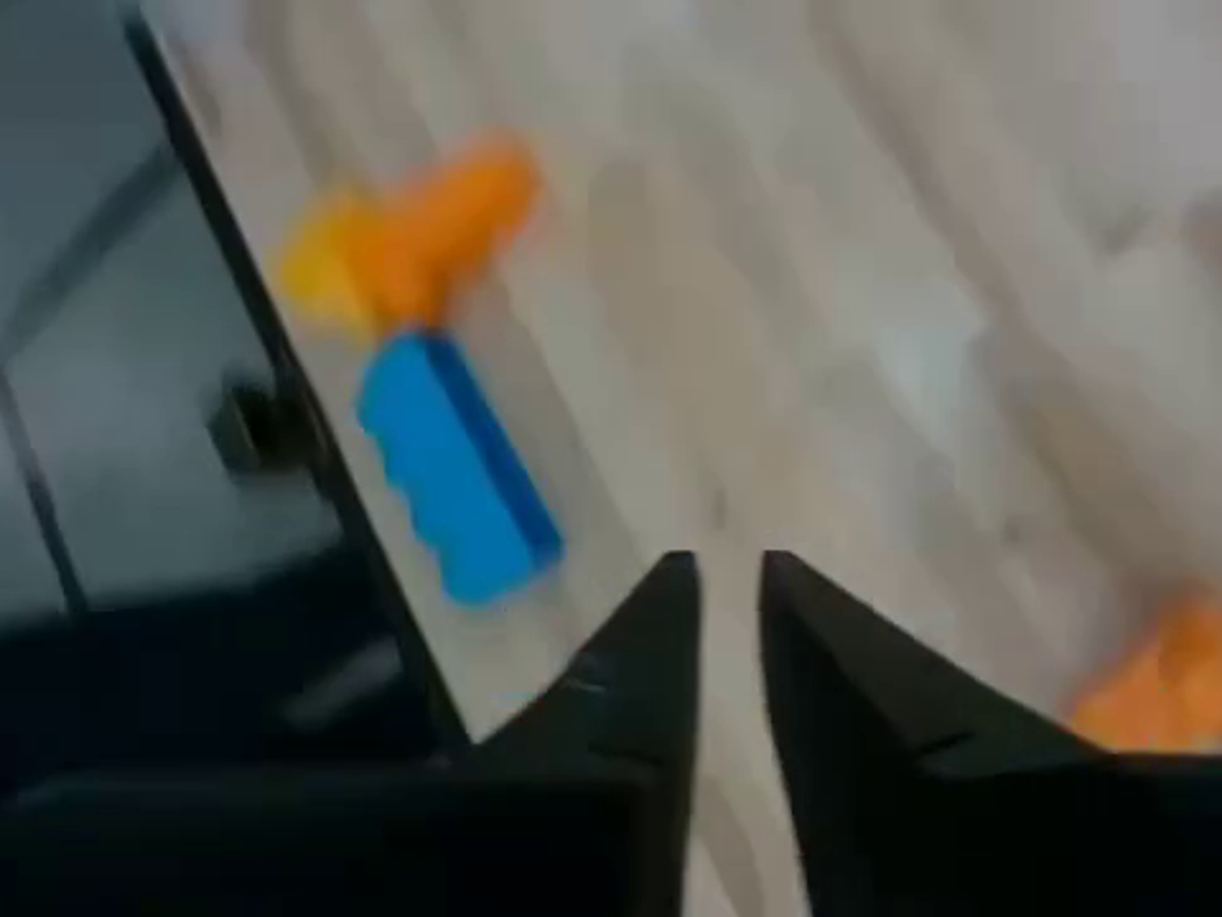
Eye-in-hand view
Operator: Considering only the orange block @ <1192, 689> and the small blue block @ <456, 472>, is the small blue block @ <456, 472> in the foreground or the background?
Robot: the background
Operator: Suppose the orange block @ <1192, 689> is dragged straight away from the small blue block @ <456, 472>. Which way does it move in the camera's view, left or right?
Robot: right
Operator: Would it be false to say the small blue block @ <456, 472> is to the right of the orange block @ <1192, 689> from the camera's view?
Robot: yes
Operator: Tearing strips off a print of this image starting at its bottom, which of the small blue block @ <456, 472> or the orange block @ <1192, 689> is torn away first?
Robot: the orange block
